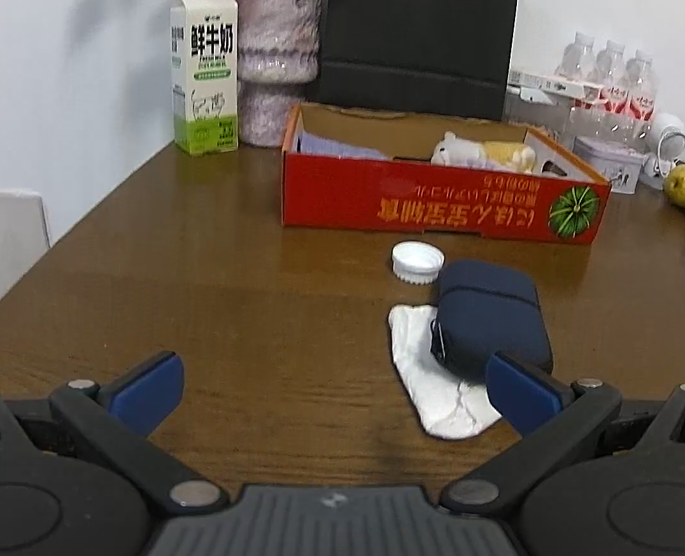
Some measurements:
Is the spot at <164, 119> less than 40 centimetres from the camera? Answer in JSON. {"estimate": false}
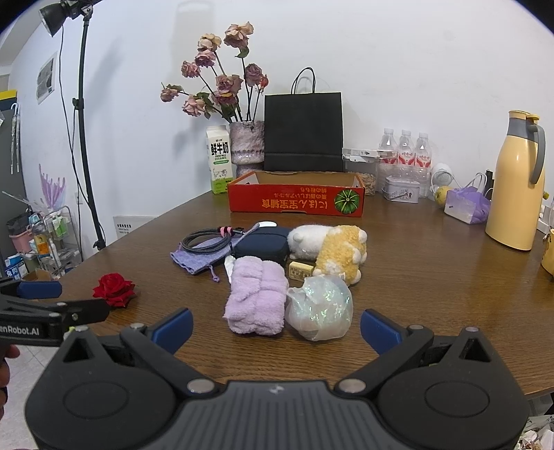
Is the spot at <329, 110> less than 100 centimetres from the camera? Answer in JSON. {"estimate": true}
